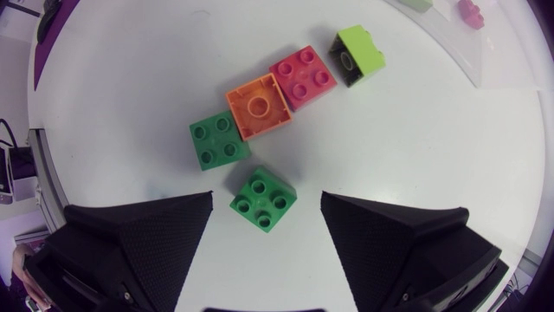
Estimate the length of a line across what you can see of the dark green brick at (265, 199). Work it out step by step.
Actual span ≈ 3.1 cm
Edges: (244, 184), (284, 214)
Span in the image = √((284 − 244)² + (214 − 184)²) = 50 px
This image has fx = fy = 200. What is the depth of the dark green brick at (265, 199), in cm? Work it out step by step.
Depth = focal length × actual span / span in the image = 200 × 3.1 / 50 = 12.4 cm
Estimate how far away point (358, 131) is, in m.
0.130
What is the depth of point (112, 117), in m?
0.148
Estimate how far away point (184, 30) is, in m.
0.138
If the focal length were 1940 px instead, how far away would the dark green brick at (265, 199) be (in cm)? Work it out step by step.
Depth = focal length × actual span / span in the image = 1940 × 3.1 / 50 = 120.3 cm
